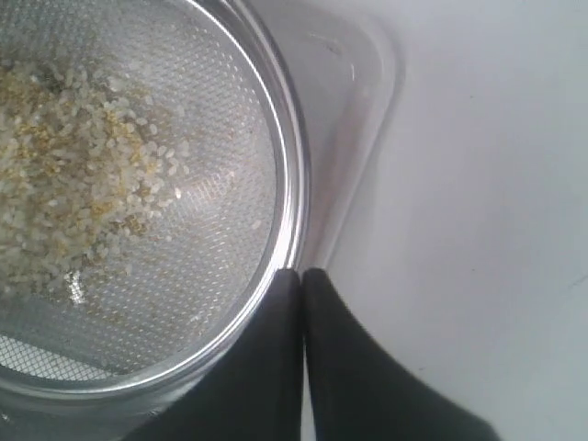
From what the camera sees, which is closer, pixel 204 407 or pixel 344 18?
pixel 204 407

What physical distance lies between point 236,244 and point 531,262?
0.469 feet

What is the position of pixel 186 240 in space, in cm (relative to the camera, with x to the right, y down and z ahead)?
(-5.1, 1.9, 21.6)

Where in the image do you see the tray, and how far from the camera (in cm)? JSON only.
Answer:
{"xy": [360, 110], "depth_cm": 21.7}

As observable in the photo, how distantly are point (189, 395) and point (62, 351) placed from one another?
0.170m

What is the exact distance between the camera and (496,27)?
0.702 feet

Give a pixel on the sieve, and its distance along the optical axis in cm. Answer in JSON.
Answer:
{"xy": [220, 248], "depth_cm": 21.5}

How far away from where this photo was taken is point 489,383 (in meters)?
0.226

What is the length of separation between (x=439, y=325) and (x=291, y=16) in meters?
0.165

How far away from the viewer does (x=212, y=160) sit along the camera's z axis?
0.213 metres

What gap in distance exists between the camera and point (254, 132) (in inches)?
8.26

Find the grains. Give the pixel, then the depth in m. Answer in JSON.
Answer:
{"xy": [73, 184], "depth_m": 0.209}

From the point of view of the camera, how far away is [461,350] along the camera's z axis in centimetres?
22.6

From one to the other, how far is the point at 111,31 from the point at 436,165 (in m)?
0.164

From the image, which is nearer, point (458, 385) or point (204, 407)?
point (204, 407)

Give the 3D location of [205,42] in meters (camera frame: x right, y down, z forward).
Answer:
(-0.040, -0.071, 0.206)

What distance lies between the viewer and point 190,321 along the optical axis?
214 mm

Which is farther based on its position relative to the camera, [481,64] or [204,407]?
[481,64]

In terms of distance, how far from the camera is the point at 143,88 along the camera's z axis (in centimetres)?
21.1

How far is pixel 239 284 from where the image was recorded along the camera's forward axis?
0.703ft
